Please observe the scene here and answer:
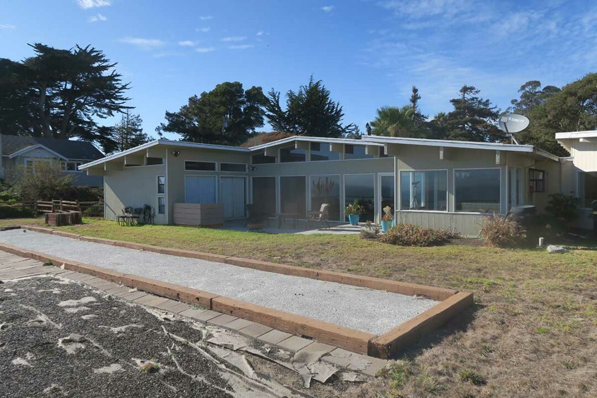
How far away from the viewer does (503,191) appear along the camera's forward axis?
10430 millimetres

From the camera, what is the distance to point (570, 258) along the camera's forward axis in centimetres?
770

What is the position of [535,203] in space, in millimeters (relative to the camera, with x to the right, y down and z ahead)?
(7884, 156, 13680)

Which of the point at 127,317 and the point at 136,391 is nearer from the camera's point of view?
the point at 136,391

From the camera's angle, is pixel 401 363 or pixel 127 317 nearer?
pixel 401 363

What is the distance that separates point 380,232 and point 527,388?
8495mm

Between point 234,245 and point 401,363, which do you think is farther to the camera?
point 234,245

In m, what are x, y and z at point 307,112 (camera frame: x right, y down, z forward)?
(0.74, -7.02, 33.44)

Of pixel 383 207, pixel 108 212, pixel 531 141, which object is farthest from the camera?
pixel 531 141

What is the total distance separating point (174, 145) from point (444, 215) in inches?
370

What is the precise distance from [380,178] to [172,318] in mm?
10279

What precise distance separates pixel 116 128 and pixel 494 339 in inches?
2006

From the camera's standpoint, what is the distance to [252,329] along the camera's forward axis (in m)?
4.59

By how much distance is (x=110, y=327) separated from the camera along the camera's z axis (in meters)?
4.73

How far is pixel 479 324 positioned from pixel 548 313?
0.90 meters

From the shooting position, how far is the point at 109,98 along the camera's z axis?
159 ft

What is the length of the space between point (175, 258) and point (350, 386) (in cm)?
631

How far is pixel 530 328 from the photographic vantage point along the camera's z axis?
13.8ft

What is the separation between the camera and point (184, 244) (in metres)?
10.2

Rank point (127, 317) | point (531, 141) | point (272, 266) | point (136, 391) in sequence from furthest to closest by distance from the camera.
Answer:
1. point (531, 141)
2. point (272, 266)
3. point (127, 317)
4. point (136, 391)

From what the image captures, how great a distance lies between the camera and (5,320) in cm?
506

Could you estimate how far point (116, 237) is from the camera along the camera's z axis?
39.2 ft

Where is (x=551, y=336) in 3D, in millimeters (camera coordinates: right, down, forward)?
(2442, 1332, 3979)
